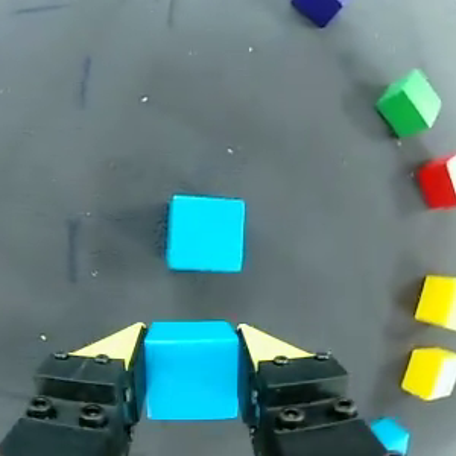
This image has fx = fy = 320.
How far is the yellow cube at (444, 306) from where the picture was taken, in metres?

0.148 metres

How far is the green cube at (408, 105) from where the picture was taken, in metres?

0.157 metres

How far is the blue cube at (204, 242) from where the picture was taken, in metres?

0.129 metres

